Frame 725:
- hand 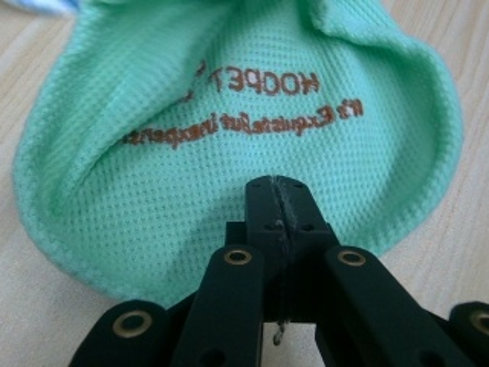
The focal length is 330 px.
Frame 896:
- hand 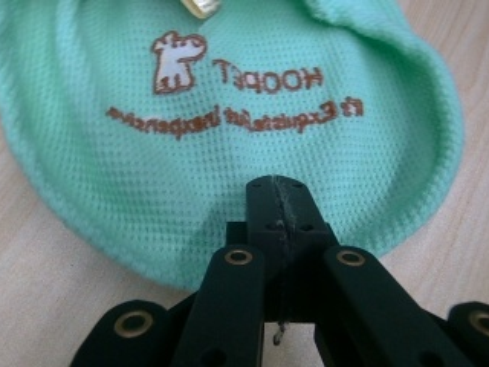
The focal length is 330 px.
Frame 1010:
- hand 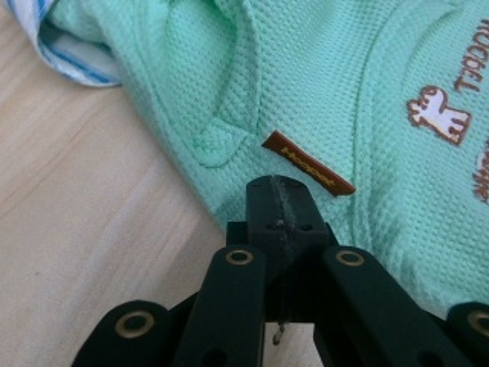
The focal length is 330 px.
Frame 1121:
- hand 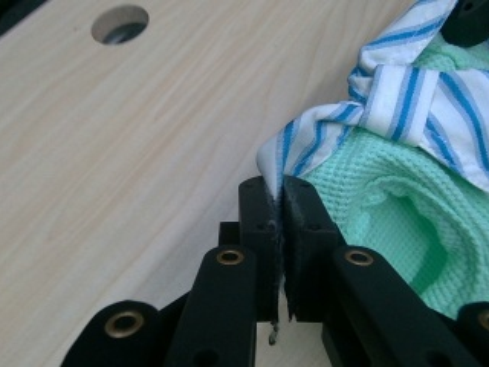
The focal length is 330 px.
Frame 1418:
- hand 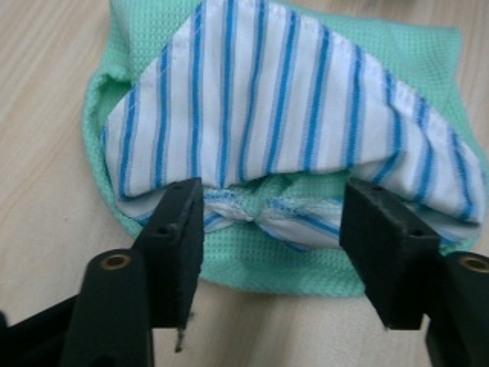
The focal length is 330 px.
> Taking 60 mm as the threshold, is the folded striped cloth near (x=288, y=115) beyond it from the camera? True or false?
true
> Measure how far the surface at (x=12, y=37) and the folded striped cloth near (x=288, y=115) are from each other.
150 mm
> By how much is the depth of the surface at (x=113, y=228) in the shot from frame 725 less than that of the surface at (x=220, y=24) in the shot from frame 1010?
22 mm
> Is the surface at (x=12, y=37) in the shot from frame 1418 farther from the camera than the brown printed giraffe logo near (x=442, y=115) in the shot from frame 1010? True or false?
true
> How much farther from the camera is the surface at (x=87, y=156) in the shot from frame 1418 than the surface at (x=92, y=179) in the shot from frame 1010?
36 mm
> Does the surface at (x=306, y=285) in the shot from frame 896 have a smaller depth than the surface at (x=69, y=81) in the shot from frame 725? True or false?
true
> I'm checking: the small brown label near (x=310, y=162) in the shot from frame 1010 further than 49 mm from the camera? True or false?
true
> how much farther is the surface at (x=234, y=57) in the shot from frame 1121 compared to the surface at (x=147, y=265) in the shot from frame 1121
65 mm
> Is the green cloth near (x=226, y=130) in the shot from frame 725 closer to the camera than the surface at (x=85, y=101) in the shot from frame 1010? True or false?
true
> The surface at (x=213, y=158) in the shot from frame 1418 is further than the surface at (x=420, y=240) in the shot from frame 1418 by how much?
64 mm
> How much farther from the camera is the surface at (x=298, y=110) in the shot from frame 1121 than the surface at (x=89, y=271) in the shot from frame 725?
136 mm
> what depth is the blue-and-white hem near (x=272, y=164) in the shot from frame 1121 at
107 mm
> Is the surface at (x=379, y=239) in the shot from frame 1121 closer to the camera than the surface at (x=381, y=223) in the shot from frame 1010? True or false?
false
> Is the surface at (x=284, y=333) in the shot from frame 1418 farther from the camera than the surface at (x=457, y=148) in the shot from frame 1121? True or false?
true
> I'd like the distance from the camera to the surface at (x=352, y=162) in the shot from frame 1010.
101 mm
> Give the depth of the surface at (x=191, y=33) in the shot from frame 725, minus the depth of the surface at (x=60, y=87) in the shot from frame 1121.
-143 mm
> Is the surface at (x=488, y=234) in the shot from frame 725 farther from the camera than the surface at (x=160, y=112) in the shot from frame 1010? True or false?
true
